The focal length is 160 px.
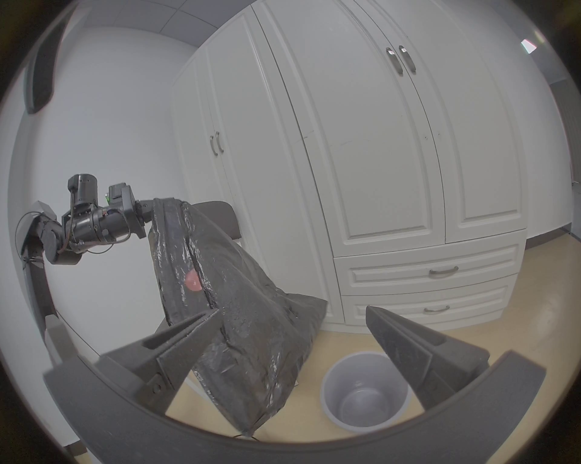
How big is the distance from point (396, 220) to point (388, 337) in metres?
0.48

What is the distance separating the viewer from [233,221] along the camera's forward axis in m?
0.69

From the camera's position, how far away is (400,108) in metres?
0.32

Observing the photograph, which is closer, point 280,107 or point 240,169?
point 280,107

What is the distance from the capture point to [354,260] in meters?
0.54

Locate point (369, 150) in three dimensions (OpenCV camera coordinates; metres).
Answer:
(0.238, -0.247, 0.409)

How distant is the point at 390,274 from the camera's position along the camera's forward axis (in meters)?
0.49

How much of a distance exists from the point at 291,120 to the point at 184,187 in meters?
0.78

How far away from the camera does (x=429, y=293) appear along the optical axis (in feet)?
1.44

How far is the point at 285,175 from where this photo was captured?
55.4 centimetres

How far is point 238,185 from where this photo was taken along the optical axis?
2.180 ft

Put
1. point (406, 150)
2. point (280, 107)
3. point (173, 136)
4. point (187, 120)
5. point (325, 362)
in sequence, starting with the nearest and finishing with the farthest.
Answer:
point (406, 150) → point (280, 107) → point (325, 362) → point (187, 120) → point (173, 136)

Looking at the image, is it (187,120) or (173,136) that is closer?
(187,120)

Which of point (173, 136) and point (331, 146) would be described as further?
point (173, 136)

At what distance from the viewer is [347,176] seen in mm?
464

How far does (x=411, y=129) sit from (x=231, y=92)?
0.72 meters

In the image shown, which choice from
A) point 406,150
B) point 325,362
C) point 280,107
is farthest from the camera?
point 325,362

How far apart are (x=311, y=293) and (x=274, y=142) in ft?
2.13

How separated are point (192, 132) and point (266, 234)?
28.39 inches

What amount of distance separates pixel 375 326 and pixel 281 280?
68.9 centimetres

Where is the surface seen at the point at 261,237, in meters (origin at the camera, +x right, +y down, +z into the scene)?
(-0.128, 0.022, 0.701)

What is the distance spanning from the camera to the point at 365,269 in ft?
1.74

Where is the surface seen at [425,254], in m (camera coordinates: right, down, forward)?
(0.447, 0.074, 0.417)
